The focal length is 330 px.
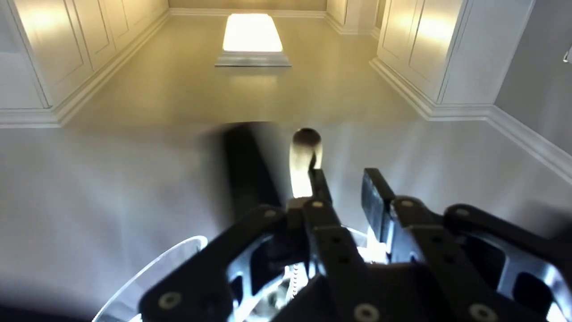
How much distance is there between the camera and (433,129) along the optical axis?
1.59m

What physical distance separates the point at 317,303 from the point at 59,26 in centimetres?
192.0

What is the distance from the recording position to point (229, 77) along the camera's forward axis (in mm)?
2118

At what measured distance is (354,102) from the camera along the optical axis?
1.86 metres

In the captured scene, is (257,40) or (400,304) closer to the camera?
(400,304)

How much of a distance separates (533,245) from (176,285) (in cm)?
10.7

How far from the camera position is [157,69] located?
2197 mm

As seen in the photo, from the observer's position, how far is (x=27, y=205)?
102.2 centimetres

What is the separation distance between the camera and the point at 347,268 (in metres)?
0.09

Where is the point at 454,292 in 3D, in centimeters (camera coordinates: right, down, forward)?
(3.8, 3.0, 7.5)

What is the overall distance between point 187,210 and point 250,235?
0.98 meters

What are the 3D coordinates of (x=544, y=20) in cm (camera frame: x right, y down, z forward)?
(109.7, -60.3, 140.3)

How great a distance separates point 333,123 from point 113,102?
1140mm

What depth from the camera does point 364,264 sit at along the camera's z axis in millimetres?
88

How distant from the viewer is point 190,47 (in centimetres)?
268.9

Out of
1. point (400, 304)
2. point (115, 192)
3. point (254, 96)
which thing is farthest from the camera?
point (254, 96)

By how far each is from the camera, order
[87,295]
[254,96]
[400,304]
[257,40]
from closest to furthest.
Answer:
[400,304], [87,295], [254,96], [257,40]

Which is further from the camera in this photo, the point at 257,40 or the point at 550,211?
the point at 257,40

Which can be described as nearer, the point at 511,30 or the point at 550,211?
the point at 550,211

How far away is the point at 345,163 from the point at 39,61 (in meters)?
1.34

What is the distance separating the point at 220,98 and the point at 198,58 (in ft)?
2.59

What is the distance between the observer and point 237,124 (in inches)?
61.31

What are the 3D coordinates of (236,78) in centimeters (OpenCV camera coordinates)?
(-33.0, -52.9, 209.1)
